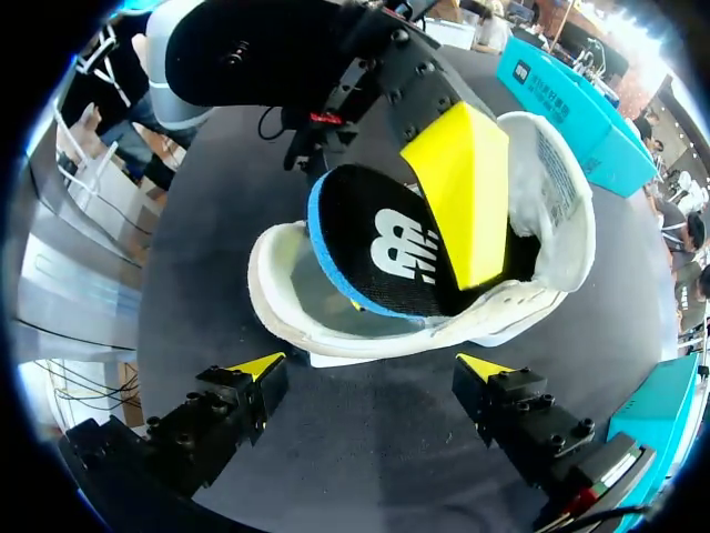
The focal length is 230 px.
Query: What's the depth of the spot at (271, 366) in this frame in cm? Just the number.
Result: 8.9
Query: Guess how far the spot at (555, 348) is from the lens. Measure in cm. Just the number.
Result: 18.8
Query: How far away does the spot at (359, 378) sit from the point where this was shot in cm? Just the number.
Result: 18.0
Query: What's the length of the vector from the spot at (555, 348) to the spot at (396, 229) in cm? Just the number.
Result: 23.6
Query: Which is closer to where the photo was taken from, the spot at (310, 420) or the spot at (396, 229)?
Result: spot at (396, 229)
